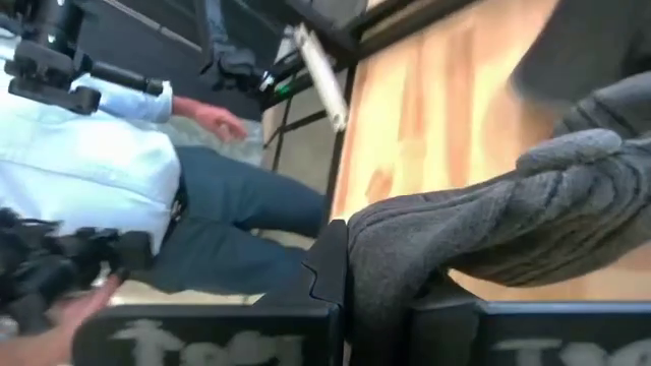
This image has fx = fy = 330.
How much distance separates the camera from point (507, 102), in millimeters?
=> 298 mm.
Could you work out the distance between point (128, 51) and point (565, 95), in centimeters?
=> 249.5 cm.
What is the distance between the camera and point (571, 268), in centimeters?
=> 9.8 cm.
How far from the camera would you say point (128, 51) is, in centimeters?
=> 212.5 cm.
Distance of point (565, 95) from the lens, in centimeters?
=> 24.3 cm.
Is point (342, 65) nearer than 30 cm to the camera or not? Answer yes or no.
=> No.
